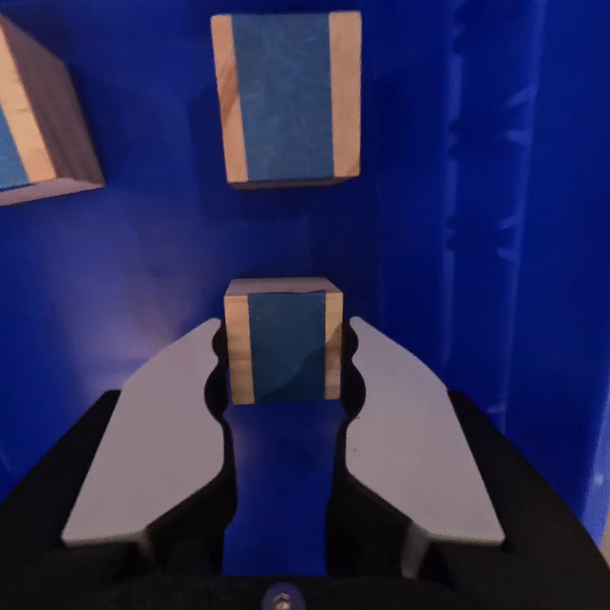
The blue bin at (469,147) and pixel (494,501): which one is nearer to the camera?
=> pixel (494,501)
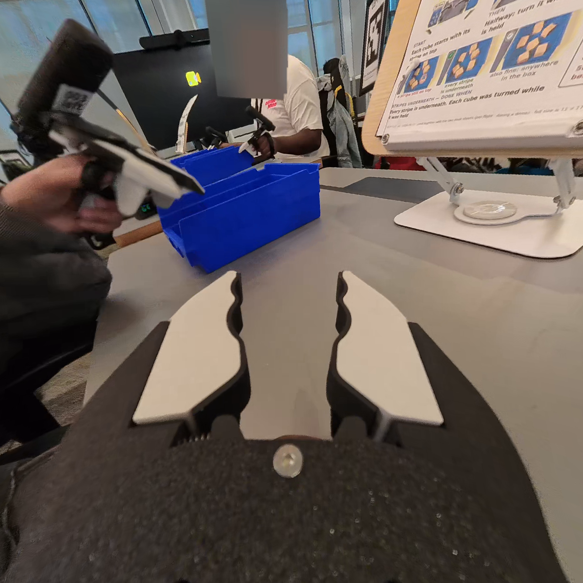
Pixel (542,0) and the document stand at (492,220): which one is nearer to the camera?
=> pixel (542,0)
